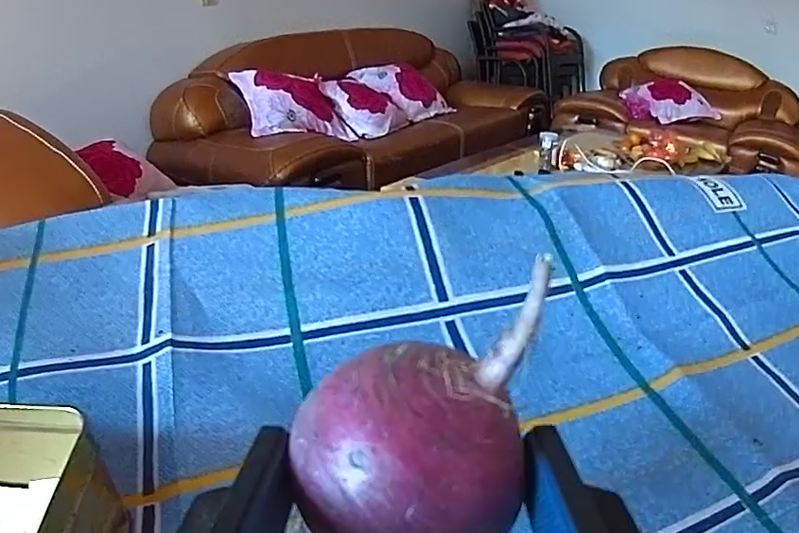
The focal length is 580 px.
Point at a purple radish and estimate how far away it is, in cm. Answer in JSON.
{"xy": [408, 470], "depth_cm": 9.3}
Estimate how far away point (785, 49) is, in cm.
302.8
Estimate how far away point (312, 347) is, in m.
0.277
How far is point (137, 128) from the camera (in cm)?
235.6
